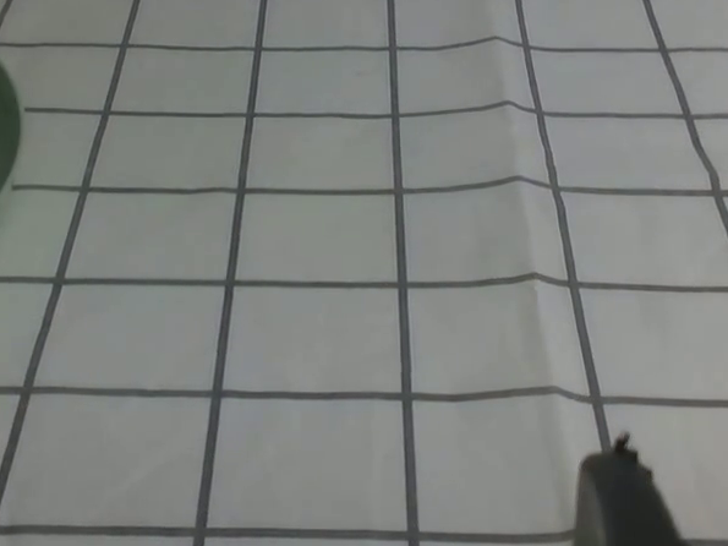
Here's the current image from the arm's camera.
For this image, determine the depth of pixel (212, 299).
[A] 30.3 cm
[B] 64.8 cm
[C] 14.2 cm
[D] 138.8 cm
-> A
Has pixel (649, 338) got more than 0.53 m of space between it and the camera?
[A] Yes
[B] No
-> B
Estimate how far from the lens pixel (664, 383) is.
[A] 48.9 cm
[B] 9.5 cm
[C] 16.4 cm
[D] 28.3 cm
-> D
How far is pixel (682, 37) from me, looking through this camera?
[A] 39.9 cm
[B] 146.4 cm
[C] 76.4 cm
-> A
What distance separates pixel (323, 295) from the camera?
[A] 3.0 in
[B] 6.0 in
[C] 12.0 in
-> C
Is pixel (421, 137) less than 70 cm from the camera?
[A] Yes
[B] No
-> A
